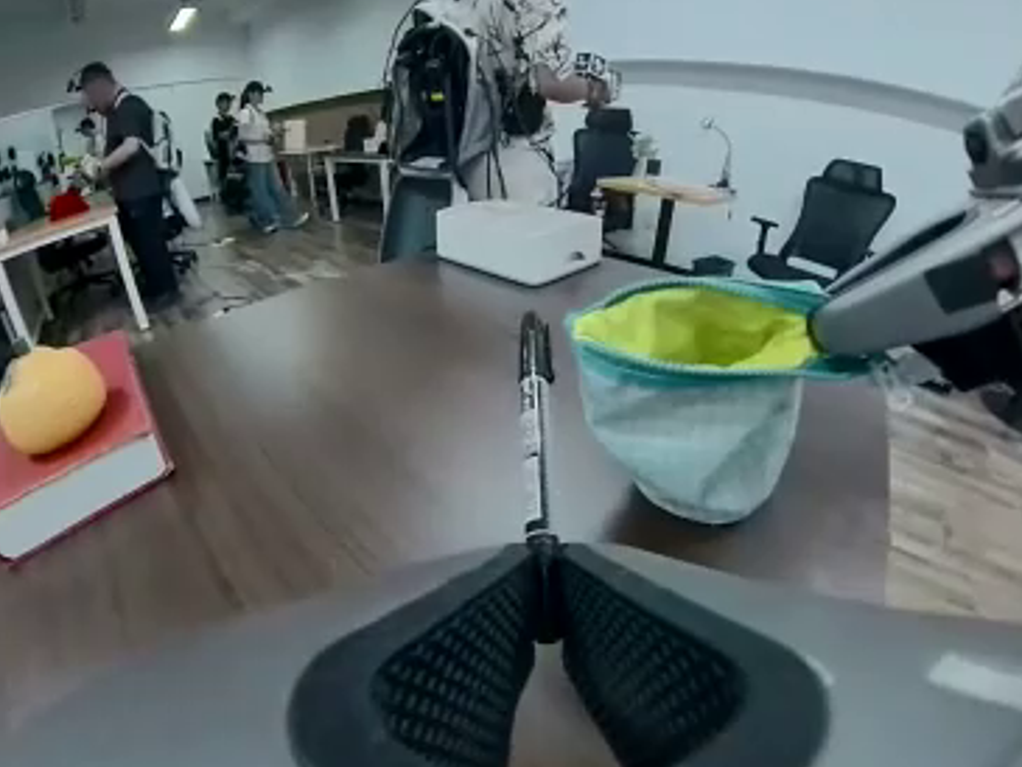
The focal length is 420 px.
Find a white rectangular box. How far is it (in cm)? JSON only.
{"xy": [508, 242], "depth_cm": 66.6}
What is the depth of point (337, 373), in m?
0.429
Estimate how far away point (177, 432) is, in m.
0.322
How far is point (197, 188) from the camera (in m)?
4.683
